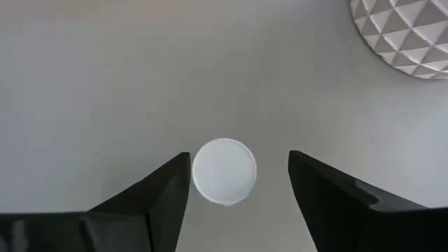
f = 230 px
The span of the white cap at (224, 171) from edge to edge is 23 mm.
